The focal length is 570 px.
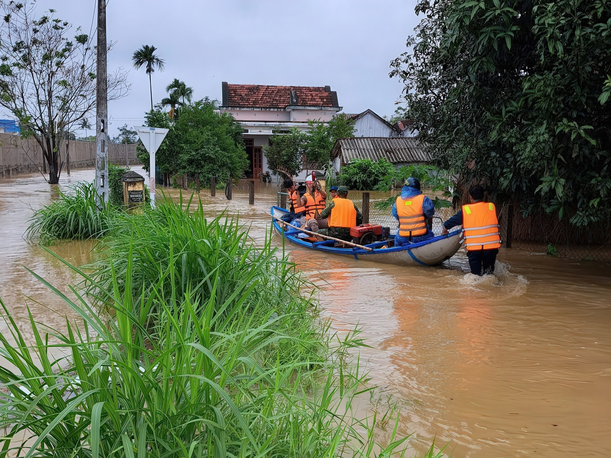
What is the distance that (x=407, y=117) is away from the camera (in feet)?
41.5

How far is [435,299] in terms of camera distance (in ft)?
26.4

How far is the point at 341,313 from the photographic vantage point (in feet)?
23.5

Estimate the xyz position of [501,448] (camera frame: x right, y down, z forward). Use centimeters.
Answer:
(130, 145, 375)

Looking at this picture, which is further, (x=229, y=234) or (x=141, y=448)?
(x=229, y=234)

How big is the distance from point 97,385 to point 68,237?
8.94 metres

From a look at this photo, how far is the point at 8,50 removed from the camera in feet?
80.9

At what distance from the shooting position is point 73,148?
46242 mm

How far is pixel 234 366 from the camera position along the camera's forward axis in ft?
11.0

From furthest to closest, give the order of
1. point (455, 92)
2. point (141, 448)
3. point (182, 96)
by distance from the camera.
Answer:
point (182, 96) > point (455, 92) > point (141, 448)

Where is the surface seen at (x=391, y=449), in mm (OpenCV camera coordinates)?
(474, 1219, 3146)

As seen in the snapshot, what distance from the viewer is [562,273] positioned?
383 inches

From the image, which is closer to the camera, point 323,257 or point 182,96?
point 323,257

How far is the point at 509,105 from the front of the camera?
8.62m

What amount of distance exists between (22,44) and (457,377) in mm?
25718

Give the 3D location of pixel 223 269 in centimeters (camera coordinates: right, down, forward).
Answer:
(-75, 37, 524)

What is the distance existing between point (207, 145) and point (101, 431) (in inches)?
977

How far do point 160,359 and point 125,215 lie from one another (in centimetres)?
575

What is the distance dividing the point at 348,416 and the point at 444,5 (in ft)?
26.9

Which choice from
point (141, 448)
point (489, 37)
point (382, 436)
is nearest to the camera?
point (141, 448)

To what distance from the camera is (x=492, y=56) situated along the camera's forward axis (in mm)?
8647

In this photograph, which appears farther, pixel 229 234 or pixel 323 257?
pixel 323 257

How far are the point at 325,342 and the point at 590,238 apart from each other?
8.21 m
